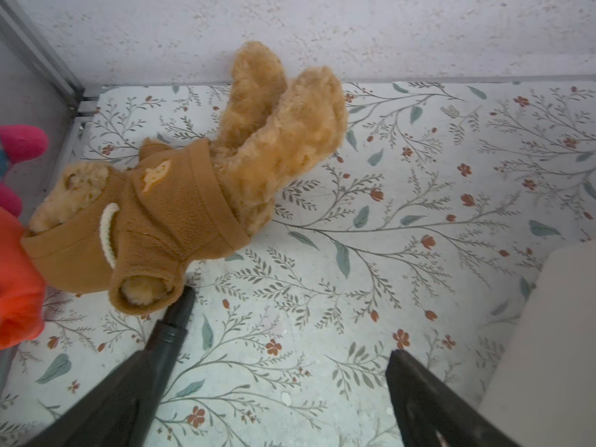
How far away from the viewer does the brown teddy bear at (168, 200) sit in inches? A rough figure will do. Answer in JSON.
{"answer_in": 8}
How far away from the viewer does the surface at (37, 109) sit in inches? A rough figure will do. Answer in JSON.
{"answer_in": 13}
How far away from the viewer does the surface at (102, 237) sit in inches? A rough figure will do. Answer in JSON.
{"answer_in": 7}
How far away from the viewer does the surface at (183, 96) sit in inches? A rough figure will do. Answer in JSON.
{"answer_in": 14}
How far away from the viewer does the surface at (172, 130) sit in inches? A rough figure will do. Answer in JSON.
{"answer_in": 13}
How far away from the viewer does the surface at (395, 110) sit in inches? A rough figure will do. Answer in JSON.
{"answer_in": 14}
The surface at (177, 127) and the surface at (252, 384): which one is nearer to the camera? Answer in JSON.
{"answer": "surface at (252, 384)"}
